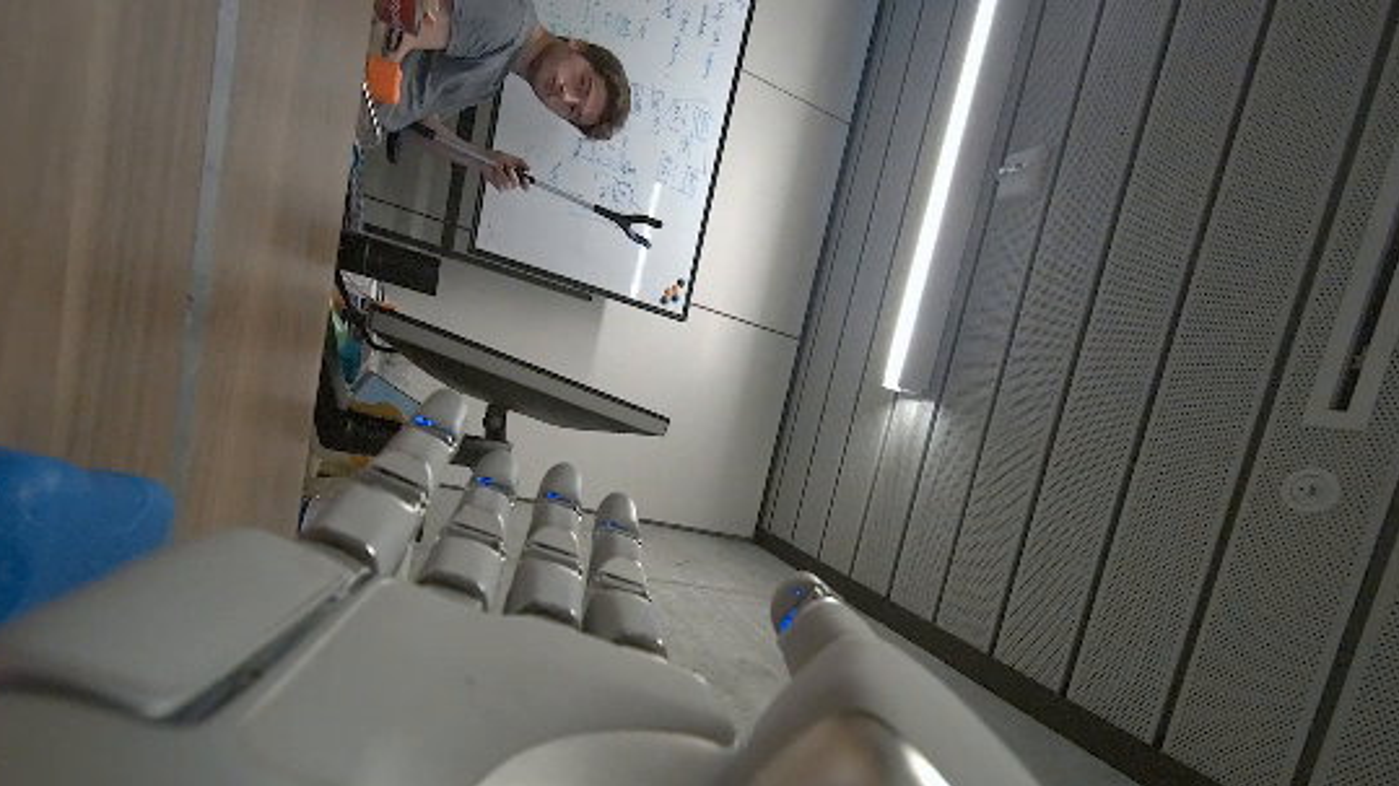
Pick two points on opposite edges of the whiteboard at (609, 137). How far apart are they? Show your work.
Real size: about 76.6 cm
Endpoints: (499, 114), (717, 160)
Size in pixels = sqrt((717 - 499)^2 + (160 - 114)^2) = 223 px
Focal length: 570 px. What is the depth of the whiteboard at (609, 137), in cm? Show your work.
Depth = focal length * real size / size in pixels = 570 * 76.6 / 223 = 195.8 cm
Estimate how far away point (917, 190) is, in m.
2.107
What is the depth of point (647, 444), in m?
2.486
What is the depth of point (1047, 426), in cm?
152.7
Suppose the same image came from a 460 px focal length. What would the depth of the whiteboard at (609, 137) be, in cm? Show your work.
Depth = focal length * real size / size in pixels = 460 * 76.6 / 223 = 158.0 cm
